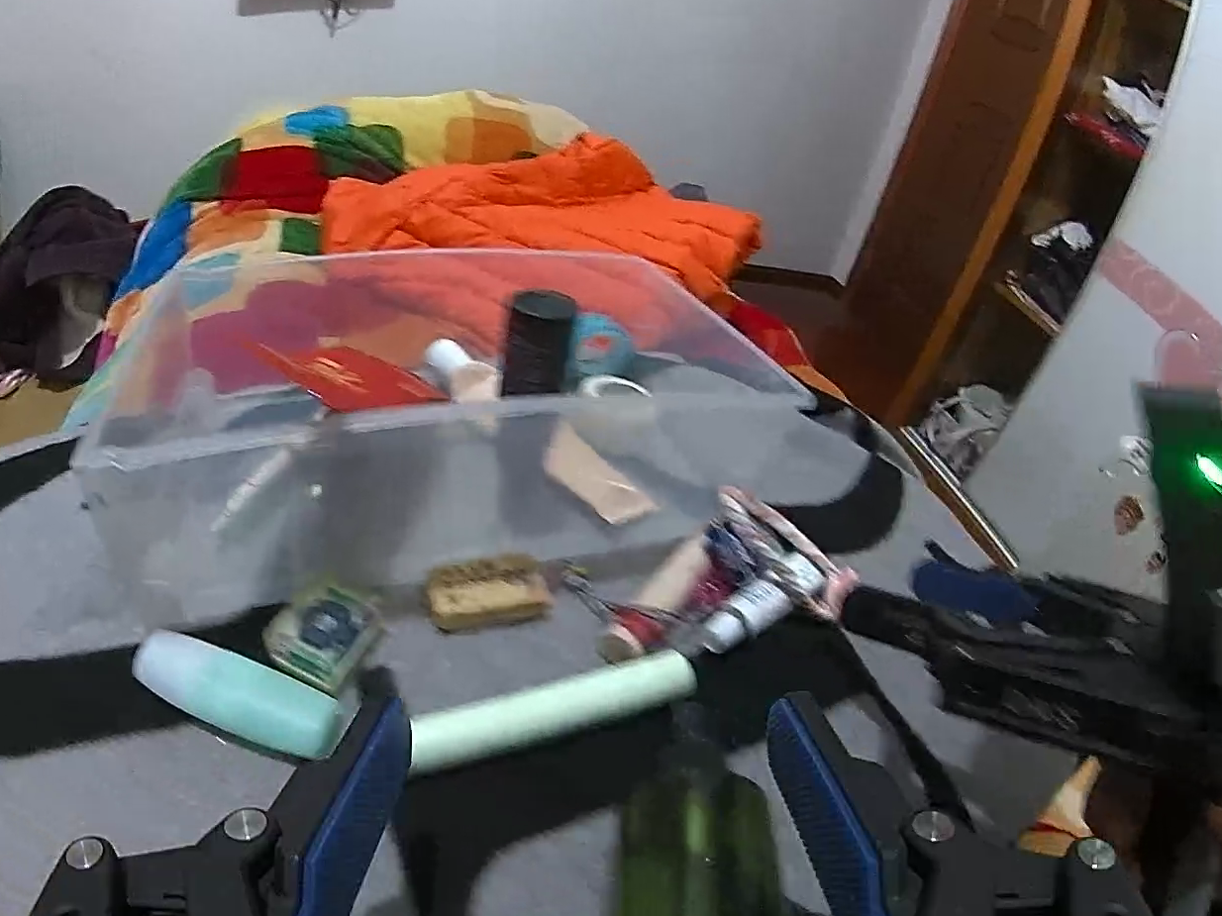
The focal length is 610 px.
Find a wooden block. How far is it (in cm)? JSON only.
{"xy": [486, 588], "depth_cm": 20.8}
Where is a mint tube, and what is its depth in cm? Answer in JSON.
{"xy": [234, 692], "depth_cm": 15.4}
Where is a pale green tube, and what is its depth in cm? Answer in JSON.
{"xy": [551, 709], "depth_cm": 17.4}
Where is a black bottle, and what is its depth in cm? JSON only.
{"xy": [537, 342], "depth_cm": 19.7}
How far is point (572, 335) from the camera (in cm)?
20.3
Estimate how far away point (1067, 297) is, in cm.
106.3
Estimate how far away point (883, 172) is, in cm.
191.7
